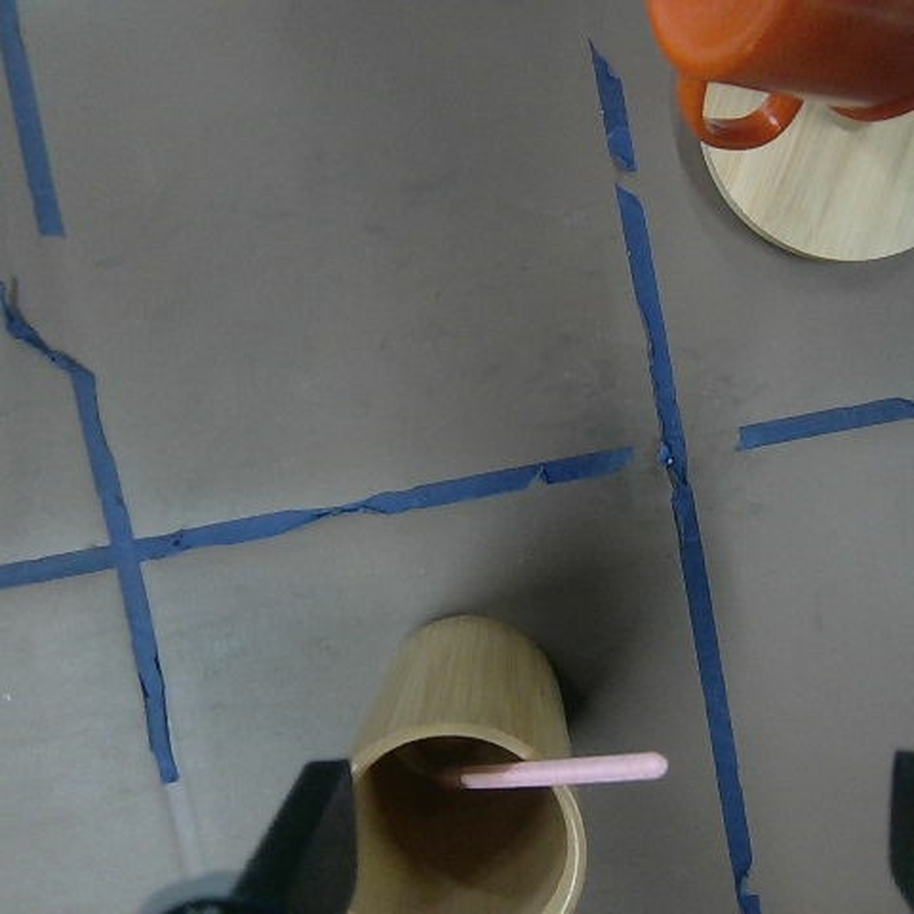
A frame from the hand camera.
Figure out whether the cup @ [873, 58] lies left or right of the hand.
right
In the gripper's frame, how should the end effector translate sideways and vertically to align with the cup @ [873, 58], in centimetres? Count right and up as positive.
7.1, 15.6
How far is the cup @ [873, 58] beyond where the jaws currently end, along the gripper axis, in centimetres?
8.3
